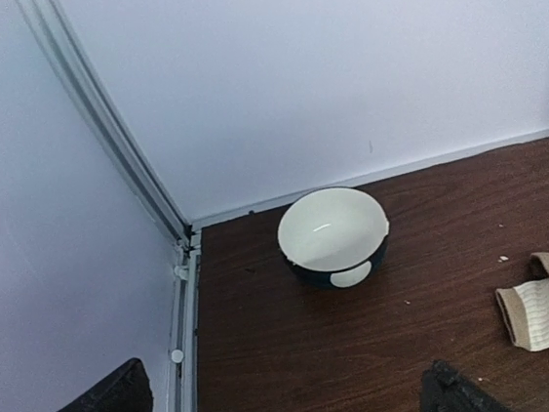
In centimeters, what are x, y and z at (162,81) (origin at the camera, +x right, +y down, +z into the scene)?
(-13.3, -14.7, 35.6)

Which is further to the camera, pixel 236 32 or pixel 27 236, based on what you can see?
pixel 236 32

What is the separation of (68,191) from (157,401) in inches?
9.73

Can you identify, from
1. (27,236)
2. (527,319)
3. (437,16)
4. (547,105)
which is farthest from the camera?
(547,105)

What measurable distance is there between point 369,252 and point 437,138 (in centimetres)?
24.1

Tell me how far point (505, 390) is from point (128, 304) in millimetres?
402

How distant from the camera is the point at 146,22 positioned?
30.6cm

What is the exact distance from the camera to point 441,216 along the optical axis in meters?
0.371

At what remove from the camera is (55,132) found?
287 mm

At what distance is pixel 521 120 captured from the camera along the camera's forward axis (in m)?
0.413

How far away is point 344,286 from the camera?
1.022 feet

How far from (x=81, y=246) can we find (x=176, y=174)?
187mm

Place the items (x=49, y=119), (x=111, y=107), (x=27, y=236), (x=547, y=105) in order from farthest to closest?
(x=547, y=105) > (x=111, y=107) > (x=49, y=119) > (x=27, y=236)

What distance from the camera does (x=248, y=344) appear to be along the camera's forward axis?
0.328 m

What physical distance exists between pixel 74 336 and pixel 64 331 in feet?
0.041

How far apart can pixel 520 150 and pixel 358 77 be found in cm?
28.7

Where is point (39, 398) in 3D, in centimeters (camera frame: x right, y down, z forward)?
(-17.8, 14.3, 17.4)

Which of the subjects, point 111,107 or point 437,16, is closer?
point 437,16

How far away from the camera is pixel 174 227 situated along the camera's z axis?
1.597 feet

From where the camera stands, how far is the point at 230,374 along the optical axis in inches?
12.10

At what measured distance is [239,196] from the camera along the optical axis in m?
0.485

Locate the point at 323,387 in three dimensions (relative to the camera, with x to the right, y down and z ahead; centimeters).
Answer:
(4.5, 17.0, 27.5)

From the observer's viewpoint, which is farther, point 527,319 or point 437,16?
point 437,16
